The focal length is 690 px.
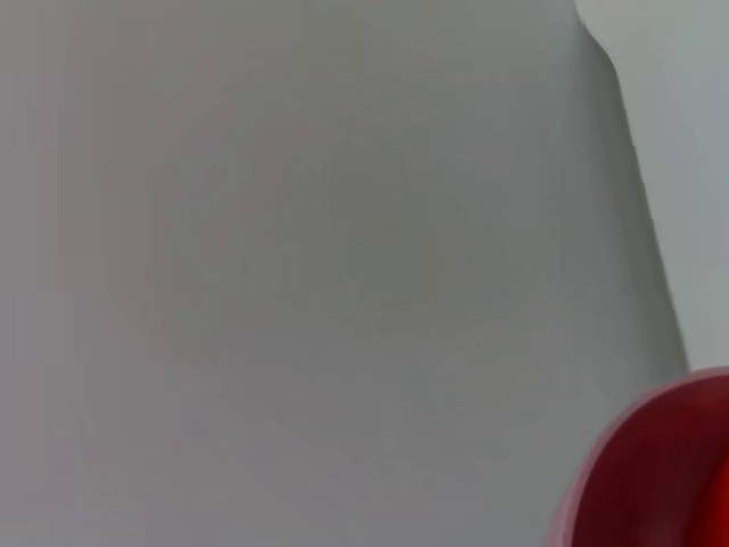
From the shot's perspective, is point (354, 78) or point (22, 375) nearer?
point (22, 375)

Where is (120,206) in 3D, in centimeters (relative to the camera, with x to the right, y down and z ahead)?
(-13.3, -3.9, 39.1)

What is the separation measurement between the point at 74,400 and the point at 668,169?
37.1 cm

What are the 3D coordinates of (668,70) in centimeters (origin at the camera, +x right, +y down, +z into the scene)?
(18.3, -12.1, 41.1)

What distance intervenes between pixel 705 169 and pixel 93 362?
359mm

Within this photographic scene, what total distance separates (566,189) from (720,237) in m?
0.103

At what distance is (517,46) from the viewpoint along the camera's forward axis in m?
0.471

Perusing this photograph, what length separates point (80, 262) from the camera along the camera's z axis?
38.3 cm

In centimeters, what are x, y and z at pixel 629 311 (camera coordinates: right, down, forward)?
(18.4, 2.4, 47.3)

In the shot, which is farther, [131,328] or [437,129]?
[437,129]

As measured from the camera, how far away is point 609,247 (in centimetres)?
47.4

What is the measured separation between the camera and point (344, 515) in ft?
1.336

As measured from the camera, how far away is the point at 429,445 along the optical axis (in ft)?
1.397

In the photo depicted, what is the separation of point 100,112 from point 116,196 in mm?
48

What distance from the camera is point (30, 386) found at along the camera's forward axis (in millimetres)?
370

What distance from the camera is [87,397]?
37.7cm

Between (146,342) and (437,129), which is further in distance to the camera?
(437,129)

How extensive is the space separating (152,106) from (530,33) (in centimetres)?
25.5

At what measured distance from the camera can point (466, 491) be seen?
429 millimetres

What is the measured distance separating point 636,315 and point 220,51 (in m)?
0.319

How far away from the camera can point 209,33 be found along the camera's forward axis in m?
0.412
